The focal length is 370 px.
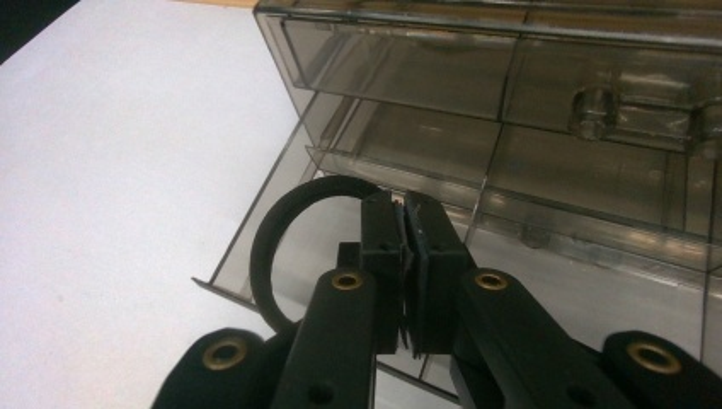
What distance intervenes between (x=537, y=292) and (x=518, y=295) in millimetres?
104

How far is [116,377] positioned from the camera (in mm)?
174

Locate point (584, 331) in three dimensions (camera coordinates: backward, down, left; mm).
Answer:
(-147, 51, -90)

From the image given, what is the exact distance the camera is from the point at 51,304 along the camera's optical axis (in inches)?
8.01

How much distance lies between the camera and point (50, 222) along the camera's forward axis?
237mm

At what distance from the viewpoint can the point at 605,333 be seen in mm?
145

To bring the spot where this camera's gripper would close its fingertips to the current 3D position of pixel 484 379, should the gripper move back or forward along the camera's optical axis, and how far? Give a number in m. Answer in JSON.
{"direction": "back", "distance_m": 0.043}

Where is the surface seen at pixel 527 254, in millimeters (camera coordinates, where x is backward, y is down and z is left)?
(-168, 23, -76)

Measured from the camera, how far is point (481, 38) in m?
0.095

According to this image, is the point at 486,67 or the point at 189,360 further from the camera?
the point at 486,67

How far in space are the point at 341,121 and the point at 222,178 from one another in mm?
99

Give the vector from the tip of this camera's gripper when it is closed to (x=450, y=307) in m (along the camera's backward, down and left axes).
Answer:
(0.033, 0.016, -0.010)

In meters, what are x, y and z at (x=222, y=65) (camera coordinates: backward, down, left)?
(-0.292, -0.110, 0.110)

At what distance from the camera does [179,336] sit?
17.9 cm

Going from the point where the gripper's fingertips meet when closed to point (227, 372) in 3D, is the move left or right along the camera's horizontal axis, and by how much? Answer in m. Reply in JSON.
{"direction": "left", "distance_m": 0.028}

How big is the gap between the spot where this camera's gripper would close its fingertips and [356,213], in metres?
0.084

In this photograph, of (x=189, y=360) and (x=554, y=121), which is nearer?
(x=189, y=360)

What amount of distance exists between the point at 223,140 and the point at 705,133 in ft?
0.774

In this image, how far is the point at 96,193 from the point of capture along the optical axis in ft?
0.798

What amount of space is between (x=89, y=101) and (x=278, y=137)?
0.187 metres

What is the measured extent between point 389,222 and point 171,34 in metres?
0.340

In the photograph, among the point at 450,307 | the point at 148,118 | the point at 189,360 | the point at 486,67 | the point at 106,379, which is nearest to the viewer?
the point at 189,360

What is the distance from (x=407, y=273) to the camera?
84mm

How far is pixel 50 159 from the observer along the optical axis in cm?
27.2

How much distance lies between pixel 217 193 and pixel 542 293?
18.2cm

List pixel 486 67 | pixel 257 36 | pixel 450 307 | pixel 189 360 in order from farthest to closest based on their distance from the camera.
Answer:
pixel 257 36 → pixel 486 67 → pixel 450 307 → pixel 189 360

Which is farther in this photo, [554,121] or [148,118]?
[148,118]
